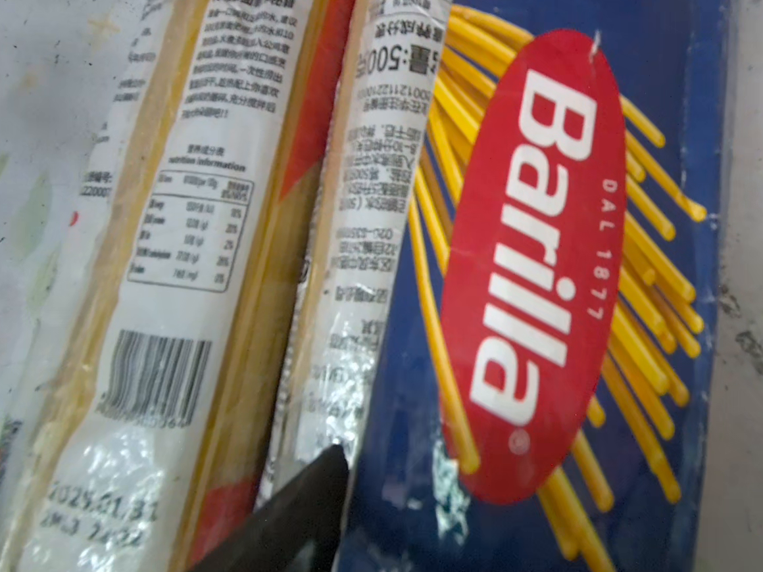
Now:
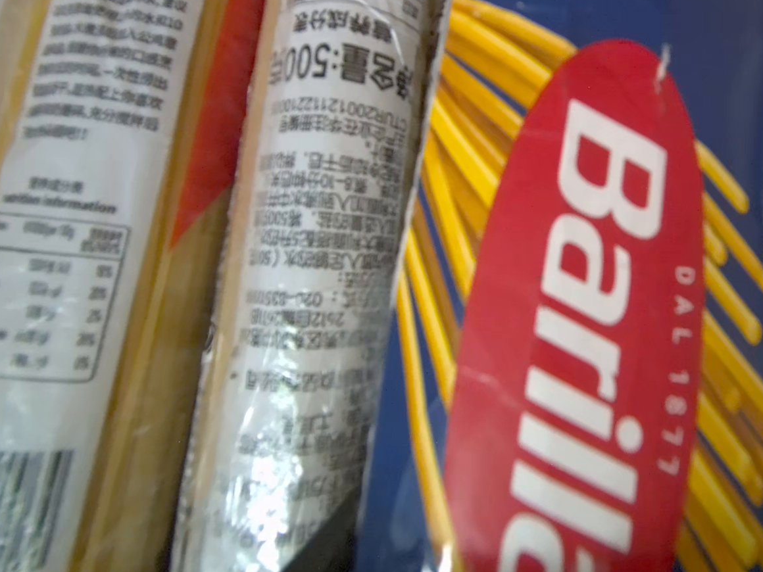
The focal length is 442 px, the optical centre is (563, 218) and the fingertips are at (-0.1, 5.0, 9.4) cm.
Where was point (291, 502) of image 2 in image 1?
[365, 384]
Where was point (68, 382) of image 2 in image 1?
[210, 291]
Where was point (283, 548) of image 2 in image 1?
[359, 419]
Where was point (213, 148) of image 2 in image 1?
[310, 130]
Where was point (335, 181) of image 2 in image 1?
[404, 146]
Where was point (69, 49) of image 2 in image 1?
[216, 54]
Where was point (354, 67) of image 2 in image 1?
[418, 62]
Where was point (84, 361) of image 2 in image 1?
[221, 277]
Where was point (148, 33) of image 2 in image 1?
[270, 42]
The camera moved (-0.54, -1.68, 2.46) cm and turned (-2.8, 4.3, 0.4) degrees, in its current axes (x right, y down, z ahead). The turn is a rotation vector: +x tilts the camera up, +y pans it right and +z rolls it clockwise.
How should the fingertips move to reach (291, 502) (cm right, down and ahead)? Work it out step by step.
Match in image 1: (365, 384)
Lens distortion: small
Without the rotation = (365, 384) rotated by (2.8, -4.3, -0.4) degrees = (329, 367)
Shift in y = 367 - 502 = -135 px
Pixels from centre = 367 - 218 = 149 px
Depth = (focal length × move down - pixels from centre × move ahead) / shift = (442 × (-1.68) - 149 × 2.46) / (-135) = (-742.56 - 366.54) / (-135) = -1109.1 / (-135) = 8.2 cm
Right of the camera ≈ -5.1 cm
Down from the camera ≈ 4.9 cm
Offset = (right, down, depth) - fingertips = (-5.1, 4.9, 8.2) - (-0.1, 5.0, 9.4) = (-5.0, -0.1, -1.2) cm
Is that point where the fingertips would close? maybe
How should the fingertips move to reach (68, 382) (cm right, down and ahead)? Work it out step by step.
Match in image 1: (210, 291)
Lens distortion: small
Without the rotation = (210, 291) rotated by (2.8, -4.3, -0.4) degrees = (156, 276)
Shift in y = 276 - 382 = -106 px
Pixels from centre = 276 - 218 = 58 px
Depth = (focal length × move down - pixels from centre × move ahead) / shift = (442 × (-1.68) - 58 × 2.46) / (-106) = (-742.56 - 142.68) / (-106) = -885.24 / (-106) = 8.4 cm
Right of the camera ≈ -9.4 cm
Down from the camera ≈ 2.9 cm
Offset = (right, down, depth) - fingertips = (-9.4, 2.9, 8.4) - (-0.1, 5.0, 9.4) = (-9.3, -2.1, -1.0) cm
Is that point where the fingertips would close? no
